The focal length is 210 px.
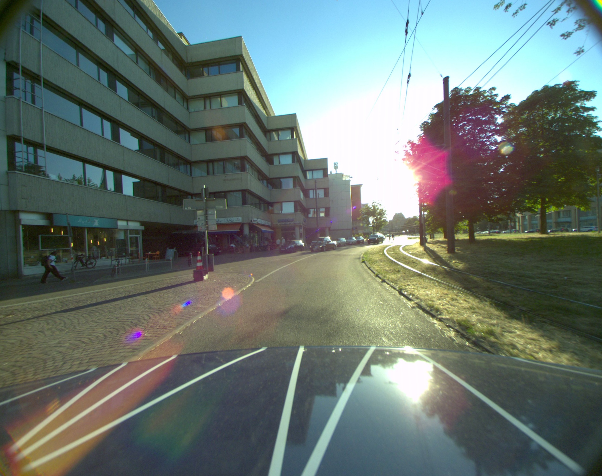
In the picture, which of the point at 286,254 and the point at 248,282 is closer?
the point at 248,282

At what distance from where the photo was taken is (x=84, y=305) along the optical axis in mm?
6165

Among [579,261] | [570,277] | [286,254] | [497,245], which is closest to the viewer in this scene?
[570,277]

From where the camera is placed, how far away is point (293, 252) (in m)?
24.5

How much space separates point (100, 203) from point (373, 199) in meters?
74.5

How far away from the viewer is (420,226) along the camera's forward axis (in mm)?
23647

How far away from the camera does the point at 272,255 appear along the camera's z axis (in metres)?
22.8

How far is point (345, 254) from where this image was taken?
1911cm

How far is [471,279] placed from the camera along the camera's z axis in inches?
293

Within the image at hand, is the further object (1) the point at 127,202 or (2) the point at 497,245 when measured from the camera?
(1) the point at 127,202

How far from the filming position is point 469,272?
8685 millimetres

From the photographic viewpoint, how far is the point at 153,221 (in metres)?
19.5

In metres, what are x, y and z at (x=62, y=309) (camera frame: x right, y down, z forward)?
(-6.79, 1.94, 5.98)

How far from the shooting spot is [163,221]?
2066cm

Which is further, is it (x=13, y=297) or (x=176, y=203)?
(x=176, y=203)

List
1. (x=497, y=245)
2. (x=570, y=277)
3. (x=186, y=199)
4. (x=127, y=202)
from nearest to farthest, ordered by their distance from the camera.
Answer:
(x=570, y=277), (x=497, y=245), (x=127, y=202), (x=186, y=199)

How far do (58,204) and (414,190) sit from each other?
145ft

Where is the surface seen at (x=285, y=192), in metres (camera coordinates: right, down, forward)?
(-2.71, -7.55, 33.66)

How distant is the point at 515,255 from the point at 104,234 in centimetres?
2913

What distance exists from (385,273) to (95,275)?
53.5 feet

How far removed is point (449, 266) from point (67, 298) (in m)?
15.9

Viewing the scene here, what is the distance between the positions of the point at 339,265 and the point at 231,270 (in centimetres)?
628

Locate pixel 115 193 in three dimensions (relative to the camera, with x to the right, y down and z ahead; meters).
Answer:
(-14.66, -3.70, 16.61)
